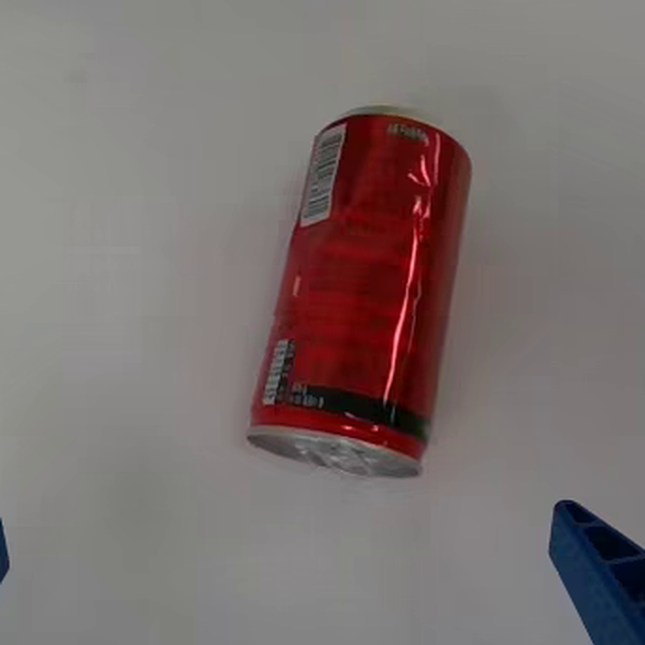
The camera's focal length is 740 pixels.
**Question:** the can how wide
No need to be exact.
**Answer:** 2 in

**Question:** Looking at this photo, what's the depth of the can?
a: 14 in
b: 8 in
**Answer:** b

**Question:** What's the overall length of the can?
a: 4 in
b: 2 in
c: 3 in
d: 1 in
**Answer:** a

